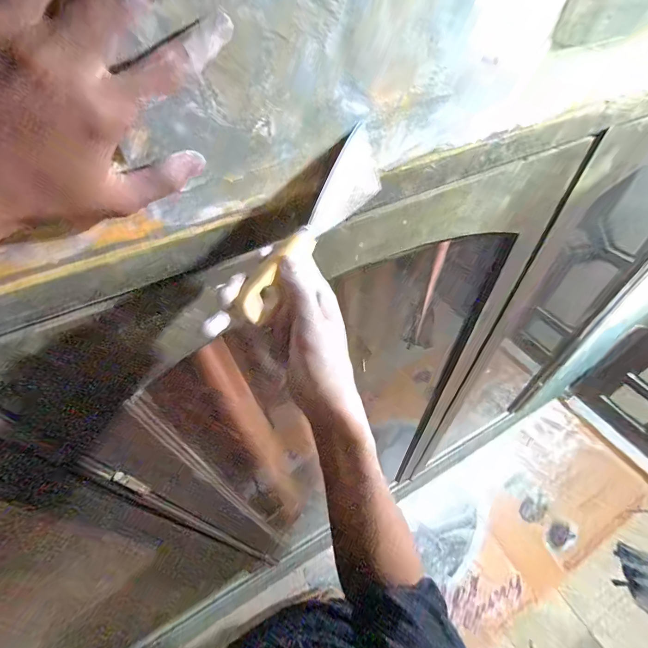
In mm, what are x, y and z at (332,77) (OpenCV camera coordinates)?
(6, -165, 215)

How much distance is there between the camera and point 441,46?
0.234 metres

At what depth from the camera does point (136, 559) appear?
1.517ft

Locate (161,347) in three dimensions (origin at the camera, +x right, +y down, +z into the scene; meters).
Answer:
(-0.161, 0.023, 0.317)

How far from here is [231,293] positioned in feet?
0.703

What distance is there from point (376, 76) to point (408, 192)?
11.6 cm

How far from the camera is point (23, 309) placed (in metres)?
0.224

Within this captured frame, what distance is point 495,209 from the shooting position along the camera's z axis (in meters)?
0.428

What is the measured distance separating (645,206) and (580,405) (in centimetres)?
120.8

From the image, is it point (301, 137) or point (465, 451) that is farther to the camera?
point (465, 451)

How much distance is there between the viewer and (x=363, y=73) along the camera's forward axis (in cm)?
22.3

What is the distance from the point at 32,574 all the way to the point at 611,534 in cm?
243.0

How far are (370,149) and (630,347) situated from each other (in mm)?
2227

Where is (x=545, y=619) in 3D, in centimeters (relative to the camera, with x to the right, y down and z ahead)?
(102.5, 136.8, 148.7)

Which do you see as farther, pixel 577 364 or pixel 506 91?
pixel 577 364

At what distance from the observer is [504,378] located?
2265mm

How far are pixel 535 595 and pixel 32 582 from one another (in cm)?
206.0

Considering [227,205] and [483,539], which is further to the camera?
[483,539]

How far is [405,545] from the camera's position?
299mm

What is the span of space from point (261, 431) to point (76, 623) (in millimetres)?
529

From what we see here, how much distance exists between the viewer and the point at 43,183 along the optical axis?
0.511 ft

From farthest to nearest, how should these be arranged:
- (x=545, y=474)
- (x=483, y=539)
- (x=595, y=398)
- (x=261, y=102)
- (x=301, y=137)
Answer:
(x=595, y=398) → (x=545, y=474) → (x=483, y=539) → (x=301, y=137) → (x=261, y=102)

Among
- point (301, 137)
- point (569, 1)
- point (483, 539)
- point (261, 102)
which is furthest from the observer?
point (483, 539)
